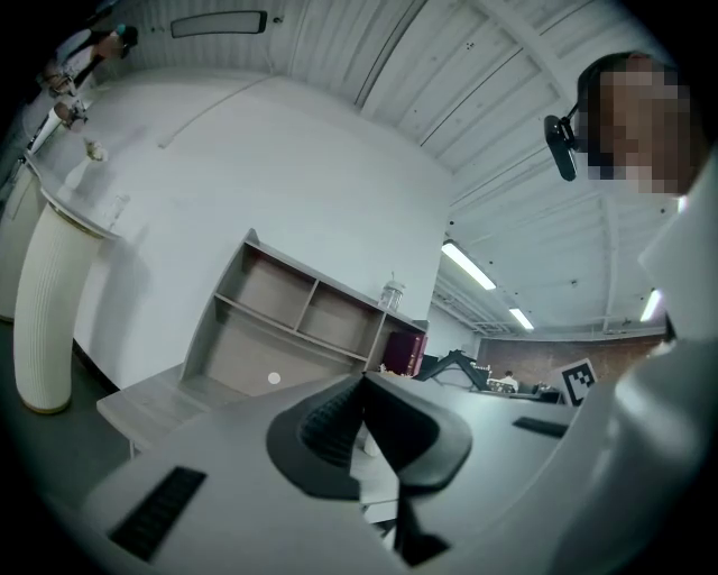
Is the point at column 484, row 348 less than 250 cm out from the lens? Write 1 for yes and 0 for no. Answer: 0
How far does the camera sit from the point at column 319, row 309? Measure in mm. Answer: Around 724 mm
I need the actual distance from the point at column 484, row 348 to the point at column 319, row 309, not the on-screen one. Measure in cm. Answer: Around 596.9 cm
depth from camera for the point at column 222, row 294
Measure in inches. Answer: Around 20.7 in
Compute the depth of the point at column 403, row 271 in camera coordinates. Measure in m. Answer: Around 0.933 m
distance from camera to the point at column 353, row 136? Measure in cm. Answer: Around 97.3 cm
